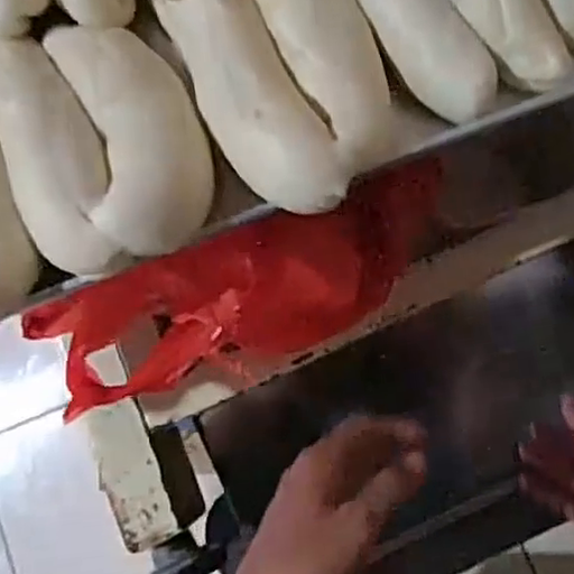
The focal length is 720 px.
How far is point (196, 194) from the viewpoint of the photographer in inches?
13.35

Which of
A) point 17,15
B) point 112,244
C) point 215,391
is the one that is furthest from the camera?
point 215,391

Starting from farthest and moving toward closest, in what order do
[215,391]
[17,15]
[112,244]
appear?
[215,391] → [17,15] → [112,244]

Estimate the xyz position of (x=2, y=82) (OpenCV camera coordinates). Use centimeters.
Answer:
(-13.7, -10.0, 35.0)

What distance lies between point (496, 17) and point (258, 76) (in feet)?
0.399

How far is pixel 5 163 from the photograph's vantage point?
34.5 cm

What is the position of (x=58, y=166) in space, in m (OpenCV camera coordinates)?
(-0.101, -0.055, 0.324)

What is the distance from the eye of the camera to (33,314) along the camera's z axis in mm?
481

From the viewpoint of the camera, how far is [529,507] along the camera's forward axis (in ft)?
1.988

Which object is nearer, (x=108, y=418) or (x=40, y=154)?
(x=40, y=154)

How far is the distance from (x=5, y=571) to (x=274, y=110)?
121.2cm

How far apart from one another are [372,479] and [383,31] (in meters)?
0.243

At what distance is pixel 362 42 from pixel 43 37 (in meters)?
0.164

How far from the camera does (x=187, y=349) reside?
0.380 meters

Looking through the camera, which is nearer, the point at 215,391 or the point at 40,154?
the point at 40,154

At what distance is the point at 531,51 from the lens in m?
0.339

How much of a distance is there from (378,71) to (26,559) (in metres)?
1.213

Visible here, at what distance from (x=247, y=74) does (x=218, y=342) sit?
0.451 feet

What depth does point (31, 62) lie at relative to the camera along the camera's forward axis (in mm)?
355

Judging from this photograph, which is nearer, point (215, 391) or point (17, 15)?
point (17, 15)

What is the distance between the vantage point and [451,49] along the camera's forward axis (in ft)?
1.103

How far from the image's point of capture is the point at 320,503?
1.344ft

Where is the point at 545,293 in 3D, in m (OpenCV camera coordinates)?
(0.242, 0.005, 0.657)
